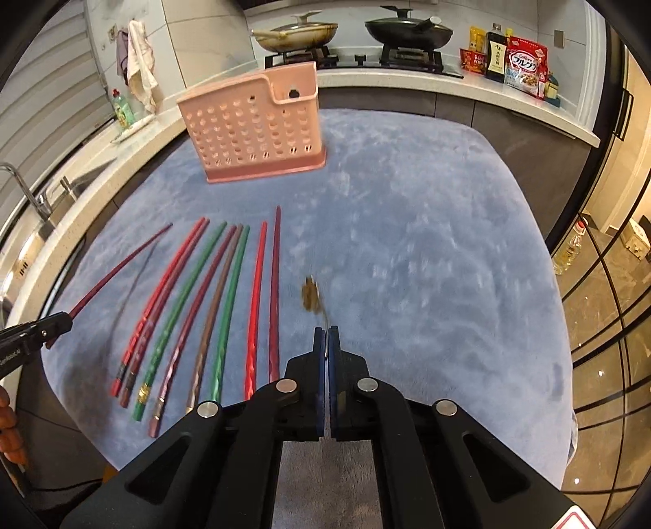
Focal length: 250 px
Find the pink perforated holder and give the pixel. Don't guess: give 'null' if it isn't shown.
(256, 130)
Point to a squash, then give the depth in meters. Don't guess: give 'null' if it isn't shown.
null
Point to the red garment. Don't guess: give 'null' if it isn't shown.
null
If I'm looking through this camera, how far away is pixel (538, 326)?
0.168 meters.
